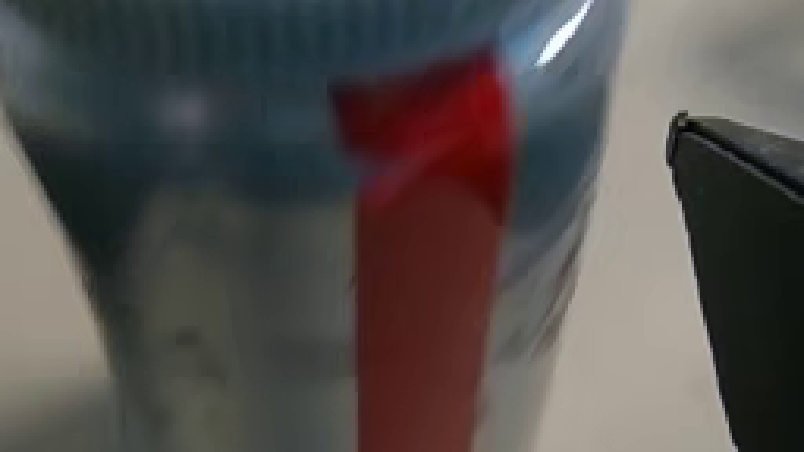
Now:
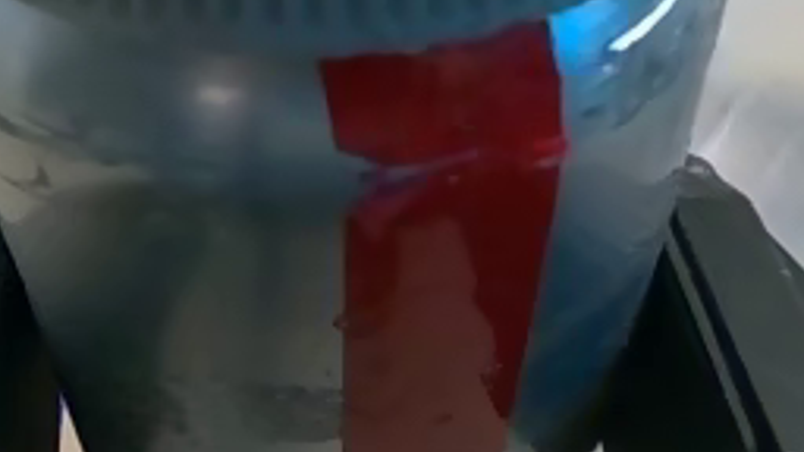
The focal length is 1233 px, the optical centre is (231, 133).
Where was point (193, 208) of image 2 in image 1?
on the gripper
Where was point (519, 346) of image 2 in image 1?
on the gripper
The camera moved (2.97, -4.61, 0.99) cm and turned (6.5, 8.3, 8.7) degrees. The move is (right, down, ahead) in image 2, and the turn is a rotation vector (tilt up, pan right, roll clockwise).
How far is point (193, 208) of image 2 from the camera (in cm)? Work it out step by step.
Same point in image 1: it moves with the camera, so can't triangulate
Depth ≈ 7.2 cm
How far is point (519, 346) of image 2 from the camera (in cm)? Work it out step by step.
Same point in image 1: it moves with the camera, so can't triangulate
Depth ≈ 8.2 cm
